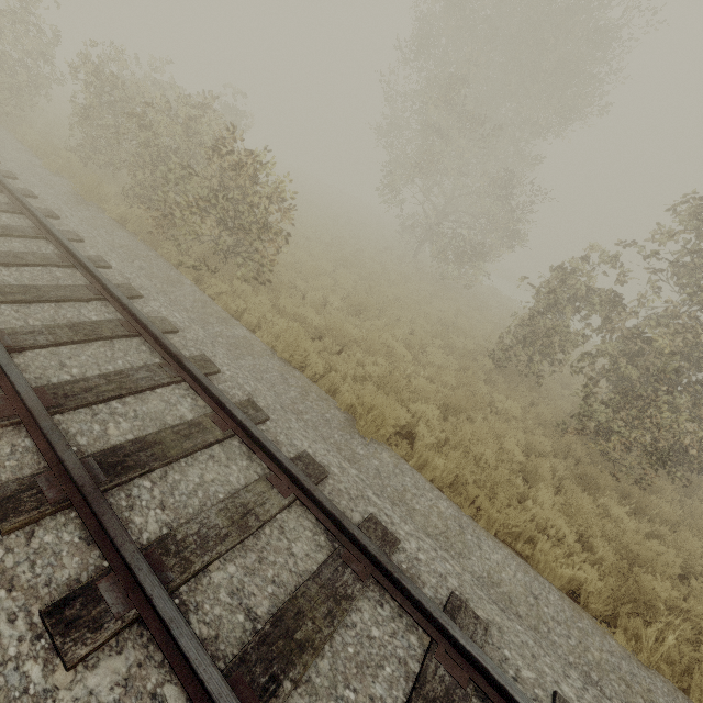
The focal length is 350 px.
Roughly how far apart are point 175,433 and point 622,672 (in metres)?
5.25

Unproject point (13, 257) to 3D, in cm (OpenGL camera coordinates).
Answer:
(-490, 136, -510)

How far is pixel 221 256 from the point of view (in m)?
9.66

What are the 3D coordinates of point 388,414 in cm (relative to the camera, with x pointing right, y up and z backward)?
(53, -92, -510)

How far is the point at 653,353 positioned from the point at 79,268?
37.6 ft

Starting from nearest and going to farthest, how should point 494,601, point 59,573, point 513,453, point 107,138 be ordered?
point 59,573
point 494,601
point 513,453
point 107,138

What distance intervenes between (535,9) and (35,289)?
19.8m

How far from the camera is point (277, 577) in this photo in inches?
115

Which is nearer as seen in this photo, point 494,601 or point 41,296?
point 494,601

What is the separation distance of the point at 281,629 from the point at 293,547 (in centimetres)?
67

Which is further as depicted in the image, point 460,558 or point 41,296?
point 41,296

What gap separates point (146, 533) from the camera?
2807mm

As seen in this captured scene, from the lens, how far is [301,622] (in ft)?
8.74

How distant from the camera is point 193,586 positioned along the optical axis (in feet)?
8.64

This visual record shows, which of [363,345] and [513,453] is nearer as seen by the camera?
[513,453]

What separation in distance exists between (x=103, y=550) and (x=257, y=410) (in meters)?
2.13

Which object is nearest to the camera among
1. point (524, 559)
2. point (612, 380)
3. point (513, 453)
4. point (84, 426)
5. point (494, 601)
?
point (84, 426)

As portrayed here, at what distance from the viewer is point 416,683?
2.63 meters

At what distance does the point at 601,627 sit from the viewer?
417cm

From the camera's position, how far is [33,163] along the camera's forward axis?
9.38 meters

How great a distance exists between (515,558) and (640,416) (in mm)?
5333

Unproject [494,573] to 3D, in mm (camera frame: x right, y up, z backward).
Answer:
(1652, -2563, -4051)
